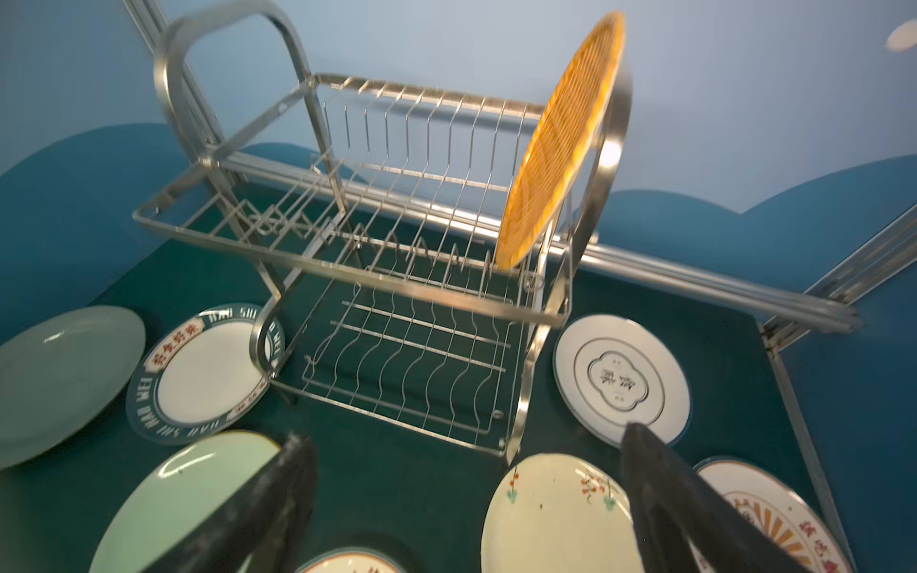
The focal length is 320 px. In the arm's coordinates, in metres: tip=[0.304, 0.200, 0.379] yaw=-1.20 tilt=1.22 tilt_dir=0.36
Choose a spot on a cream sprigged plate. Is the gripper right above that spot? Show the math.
Cream sprigged plate: at (559, 524)
Where the gripper would land: (455, 557)
Offset right in the picture ≈ 0.123 m
Offset up in the picture ≈ 0.028 m
Picture right, in the arm's axes = (cos(yaw), sin(yaw)) = (cos(-1.20), sin(-1.20)) = (0.362, -0.932)
Picture up, in the arm's axes = (-sin(yaw), cos(yaw)) = (0.932, 0.362)
Move = offset right · picture right + offset up · picture up = 0.123 · (0.362, -0.932) + 0.028 · (0.932, 0.362) = (0.071, -0.105) m
Goal = tip + move = (0.304, 0.200) + (0.071, -0.105) = (0.375, 0.095) m
Distance to move = √(0.071² + (-0.105)²) = 0.127 m
Lined up (within 0.02 m)? 0.127 ≥ 0.02, so no
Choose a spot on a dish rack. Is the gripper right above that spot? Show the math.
Dish rack: at (418, 341)
Where the gripper would land: (455, 557)
Offset right in the picture ≈ -0.064 m
Offset up in the picture ≈ 0.255 m
Picture right, in the arm's axes = (cos(yaw), sin(yaw)) = (cos(-1.20), sin(-1.20)) = (0.362, -0.932)
Picture up, in the arm's axes = (-sin(yaw), cos(yaw)) = (0.932, 0.362)
Move = offset right · picture right + offset up · picture up = -0.064 · (0.362, -0.932) + 0.255 · (0.932, 0.362) = (0.214, 0.152) m
Goal = tip + move = (0.304, 0.200) + (0.214, 0.152) = (0.518, 0.352) m
Distance to move = √(0.214² + 0.152²) = 0.262 m
Lined up (within 0.02 m)? 0.262 ≥ 0.02, so no
